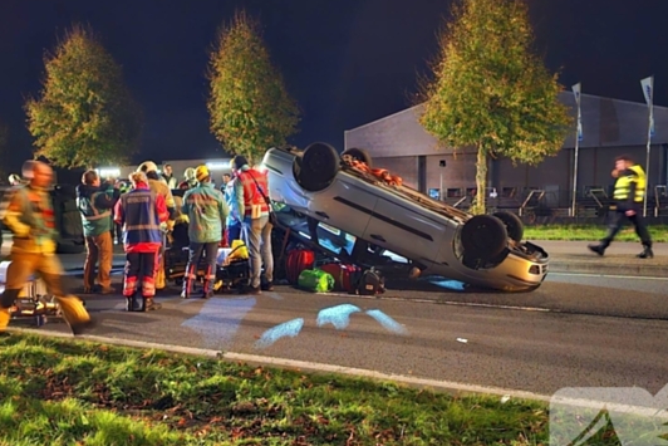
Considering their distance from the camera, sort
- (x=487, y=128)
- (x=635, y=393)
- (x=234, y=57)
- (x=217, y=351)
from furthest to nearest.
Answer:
(x=234, y=57) > (x=487, y=128) > (x=217, y=351) > (x=635, y=393)

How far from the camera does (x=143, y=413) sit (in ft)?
14.2

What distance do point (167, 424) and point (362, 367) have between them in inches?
74.7

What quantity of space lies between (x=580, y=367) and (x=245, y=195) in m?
5.29

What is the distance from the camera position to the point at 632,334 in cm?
678

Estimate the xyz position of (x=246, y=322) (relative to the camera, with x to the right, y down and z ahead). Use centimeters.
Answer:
(-103, 117, 731)

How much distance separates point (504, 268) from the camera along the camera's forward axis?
29.2 feet

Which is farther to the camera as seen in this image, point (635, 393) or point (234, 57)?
point (234, 57)

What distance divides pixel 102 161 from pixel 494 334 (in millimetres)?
24724

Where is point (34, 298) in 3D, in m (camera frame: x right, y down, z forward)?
(-3.48, 0.88, 7.13)

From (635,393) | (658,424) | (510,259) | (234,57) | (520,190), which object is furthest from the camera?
(520,190)

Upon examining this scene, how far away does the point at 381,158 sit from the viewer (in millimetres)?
38932

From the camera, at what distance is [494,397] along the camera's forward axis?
4.49 metres

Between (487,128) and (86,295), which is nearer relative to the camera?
(86,295)

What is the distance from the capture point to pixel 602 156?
34.3m

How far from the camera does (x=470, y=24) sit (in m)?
19.4

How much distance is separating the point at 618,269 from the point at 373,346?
697 centimetres

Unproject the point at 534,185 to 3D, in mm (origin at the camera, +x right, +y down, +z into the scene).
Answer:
(11232, -2108, 35830)

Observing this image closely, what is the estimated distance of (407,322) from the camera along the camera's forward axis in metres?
7.39

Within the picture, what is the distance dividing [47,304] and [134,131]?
936 inches

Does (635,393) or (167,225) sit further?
(167,225)

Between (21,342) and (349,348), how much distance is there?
3.19m

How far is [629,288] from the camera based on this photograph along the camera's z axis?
31.7ft
